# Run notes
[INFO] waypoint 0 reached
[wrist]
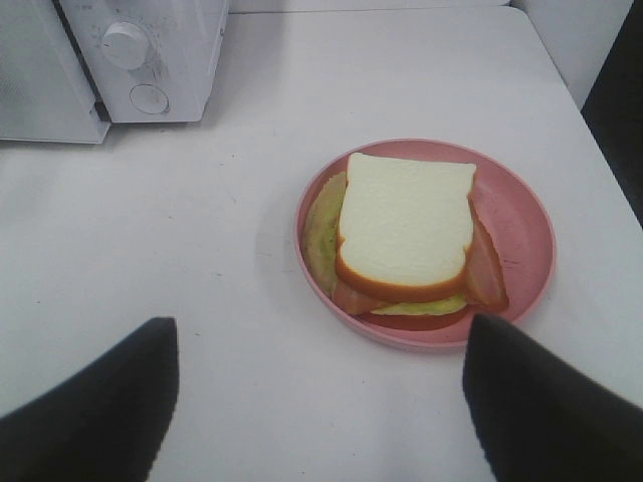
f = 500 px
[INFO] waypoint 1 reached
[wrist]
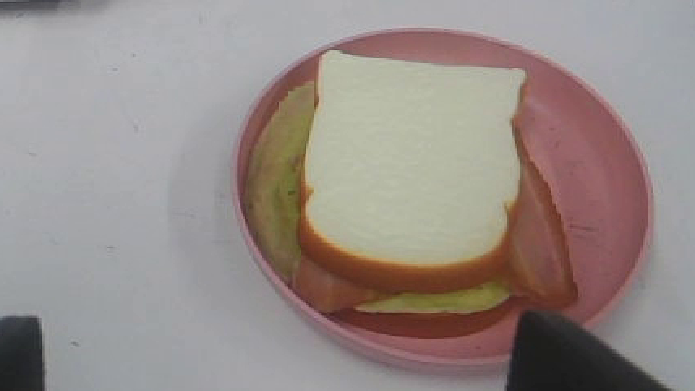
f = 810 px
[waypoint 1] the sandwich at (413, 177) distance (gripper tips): 26.4 cm
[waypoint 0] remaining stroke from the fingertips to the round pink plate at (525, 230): 29.0 cm
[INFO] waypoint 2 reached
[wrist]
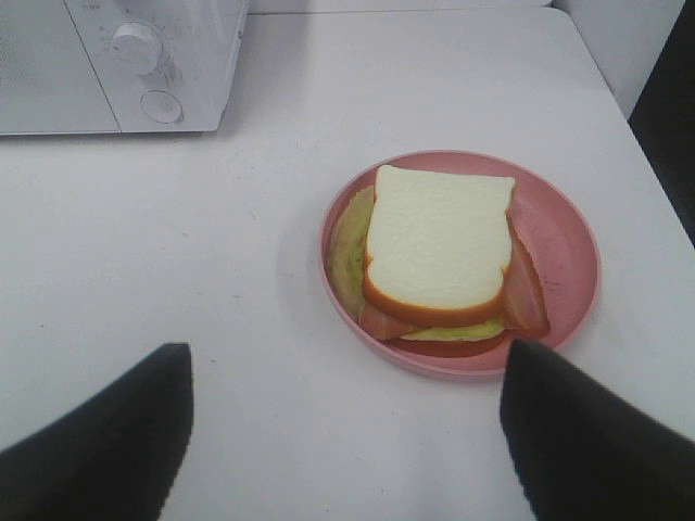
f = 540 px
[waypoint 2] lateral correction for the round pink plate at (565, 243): right
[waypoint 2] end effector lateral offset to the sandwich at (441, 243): right by 7.1 cm
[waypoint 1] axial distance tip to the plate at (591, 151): 30.4 cm
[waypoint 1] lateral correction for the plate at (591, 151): right
